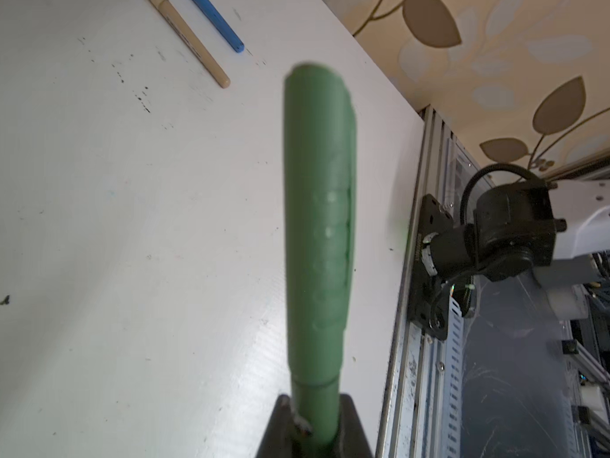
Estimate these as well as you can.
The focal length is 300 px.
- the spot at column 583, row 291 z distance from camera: 648 mm
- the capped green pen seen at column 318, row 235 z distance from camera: 52 mm
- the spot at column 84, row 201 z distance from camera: 202 mm
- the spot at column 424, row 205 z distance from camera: 436 mm
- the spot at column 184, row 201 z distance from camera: 240 mm
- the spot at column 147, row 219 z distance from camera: 220 mm
